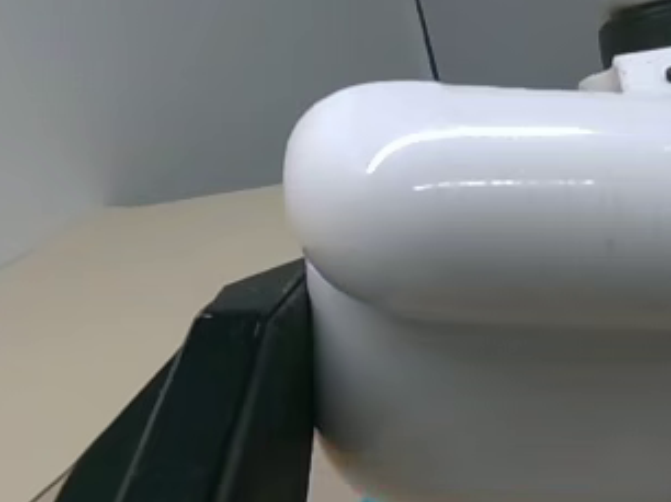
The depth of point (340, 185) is 0.07 m.
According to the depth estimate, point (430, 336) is 0.08 m from the camera.
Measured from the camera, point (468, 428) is 0.09 m away.
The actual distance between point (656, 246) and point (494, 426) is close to 0.03 m.
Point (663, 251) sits 0.07 m from the camera.
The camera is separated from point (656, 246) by 0.07 m.
